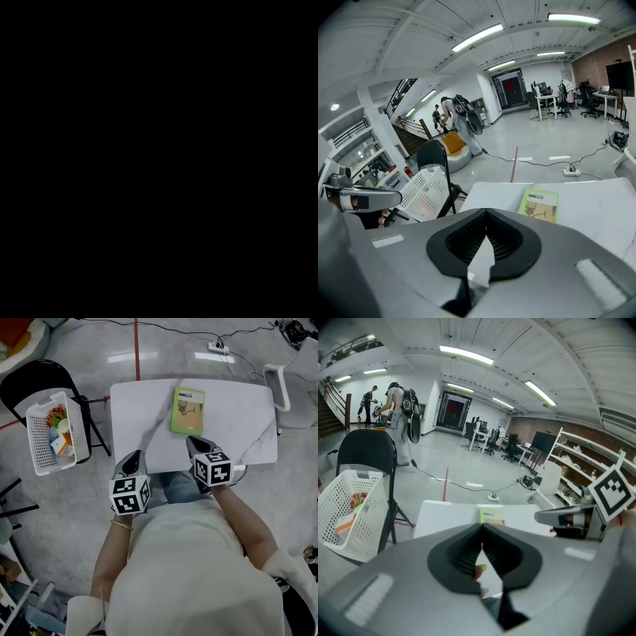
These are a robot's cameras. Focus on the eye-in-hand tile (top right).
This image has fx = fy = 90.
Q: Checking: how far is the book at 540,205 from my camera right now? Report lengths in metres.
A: 0.310 metres
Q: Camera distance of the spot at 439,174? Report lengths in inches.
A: 23.9 inches
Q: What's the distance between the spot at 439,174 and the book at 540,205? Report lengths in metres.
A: 0.596 metres
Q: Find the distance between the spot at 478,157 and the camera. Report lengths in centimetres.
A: 192.5 centimetres
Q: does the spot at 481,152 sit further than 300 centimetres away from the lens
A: no
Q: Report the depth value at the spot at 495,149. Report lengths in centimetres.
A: 192.1 centimetres
